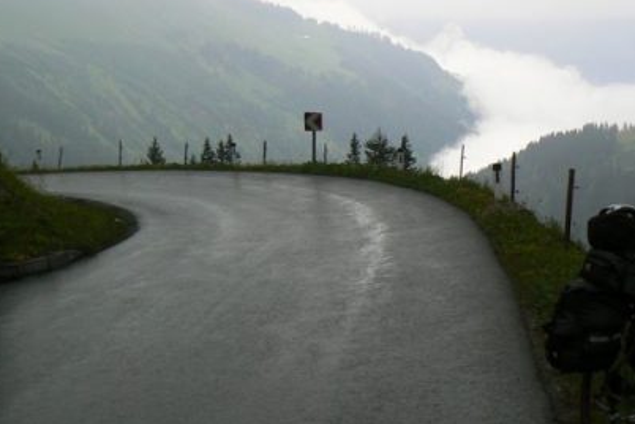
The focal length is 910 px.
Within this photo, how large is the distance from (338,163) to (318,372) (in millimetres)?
30736

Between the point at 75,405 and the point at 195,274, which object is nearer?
the point at 75,405

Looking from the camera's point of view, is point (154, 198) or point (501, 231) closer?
point (501, 231)

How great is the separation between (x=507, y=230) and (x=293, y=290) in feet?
23.7

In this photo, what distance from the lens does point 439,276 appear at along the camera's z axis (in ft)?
44.1

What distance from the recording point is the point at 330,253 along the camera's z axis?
15773 millimetres

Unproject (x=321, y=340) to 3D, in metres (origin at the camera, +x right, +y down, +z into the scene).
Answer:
(0.05, 1.33, 9.51)

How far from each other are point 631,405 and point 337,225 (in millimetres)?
14261

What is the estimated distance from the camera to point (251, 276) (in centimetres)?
1358

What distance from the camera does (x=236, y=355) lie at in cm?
895

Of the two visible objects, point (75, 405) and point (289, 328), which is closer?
point (75, 405)

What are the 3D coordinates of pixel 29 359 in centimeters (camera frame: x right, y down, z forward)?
(-278, 142, 907)

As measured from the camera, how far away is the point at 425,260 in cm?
1497

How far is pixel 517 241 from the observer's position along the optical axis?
54.7 feet

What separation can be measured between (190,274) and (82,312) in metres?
2.71

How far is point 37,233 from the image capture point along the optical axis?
1649 cm

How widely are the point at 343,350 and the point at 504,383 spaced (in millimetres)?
1805

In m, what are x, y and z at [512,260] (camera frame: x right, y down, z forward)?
(3.17, 0.78, 14.68)

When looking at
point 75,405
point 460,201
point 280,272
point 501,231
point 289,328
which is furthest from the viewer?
point 460,201

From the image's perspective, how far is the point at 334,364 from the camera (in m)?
8.58

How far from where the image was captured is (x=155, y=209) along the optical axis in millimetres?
24741

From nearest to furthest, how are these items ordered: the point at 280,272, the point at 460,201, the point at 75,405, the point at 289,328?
the point at 75,405 < the point at 289,328 < the point at 280,272 < the point at 460,201

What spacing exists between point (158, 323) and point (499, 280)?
5.14 metres
